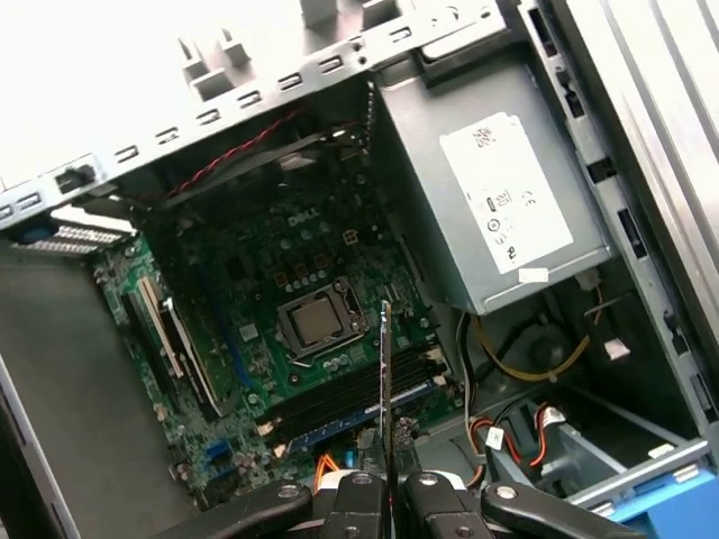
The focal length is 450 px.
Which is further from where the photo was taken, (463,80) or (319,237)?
(319,237)

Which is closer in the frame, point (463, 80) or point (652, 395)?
point (463, 80)

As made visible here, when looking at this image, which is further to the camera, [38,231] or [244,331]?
[244,331]

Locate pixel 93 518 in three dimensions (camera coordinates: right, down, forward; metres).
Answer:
(-0.161, 0.148, 0.269)

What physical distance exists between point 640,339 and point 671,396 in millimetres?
40

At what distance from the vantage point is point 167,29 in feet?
1.26

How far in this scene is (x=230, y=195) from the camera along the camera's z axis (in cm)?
27.7

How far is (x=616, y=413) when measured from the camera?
298 millimetres

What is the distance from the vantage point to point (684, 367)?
0.22 metres

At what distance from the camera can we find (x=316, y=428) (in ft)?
1.19

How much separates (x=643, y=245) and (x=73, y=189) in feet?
0.94

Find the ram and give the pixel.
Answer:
(384,383)

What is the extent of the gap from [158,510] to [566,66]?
391mm

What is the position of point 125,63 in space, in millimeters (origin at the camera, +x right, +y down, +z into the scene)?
(-204, -186, 386)

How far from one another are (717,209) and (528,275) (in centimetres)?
9.7

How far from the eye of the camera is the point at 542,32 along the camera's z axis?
22.3 cm

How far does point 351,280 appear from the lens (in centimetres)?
37.4

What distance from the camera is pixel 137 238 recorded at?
374 mm
